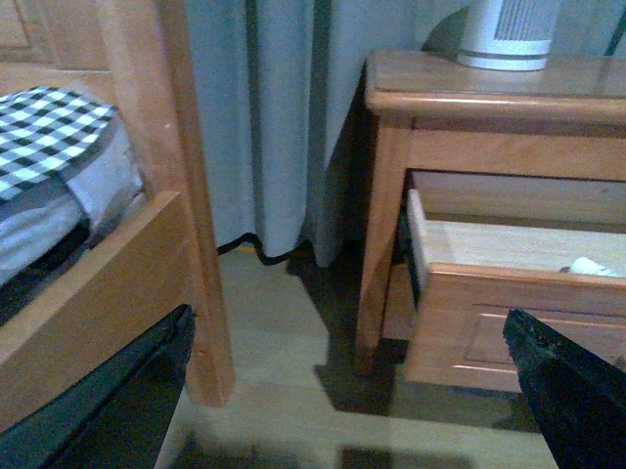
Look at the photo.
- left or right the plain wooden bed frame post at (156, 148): left
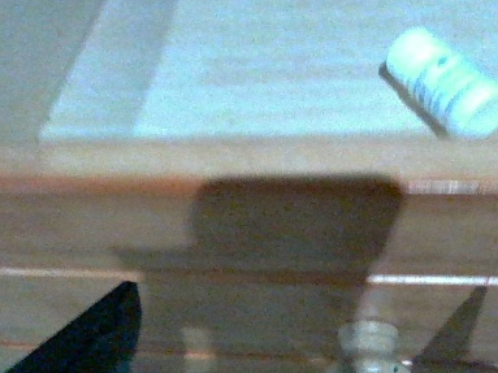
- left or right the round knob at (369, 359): right
